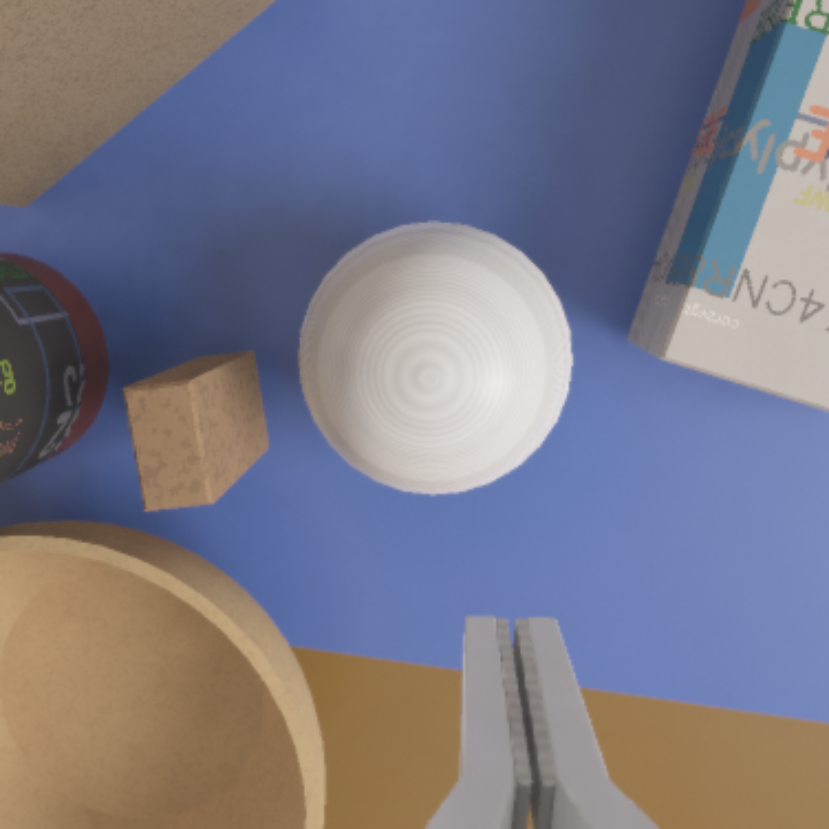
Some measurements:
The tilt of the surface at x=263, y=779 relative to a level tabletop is 52°.
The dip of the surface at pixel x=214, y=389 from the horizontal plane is 90°.
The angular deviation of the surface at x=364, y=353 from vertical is 65°.
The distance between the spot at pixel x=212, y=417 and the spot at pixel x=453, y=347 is 5.2 cm.
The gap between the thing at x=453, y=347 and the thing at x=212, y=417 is 1.7 cm.
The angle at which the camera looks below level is 79°.
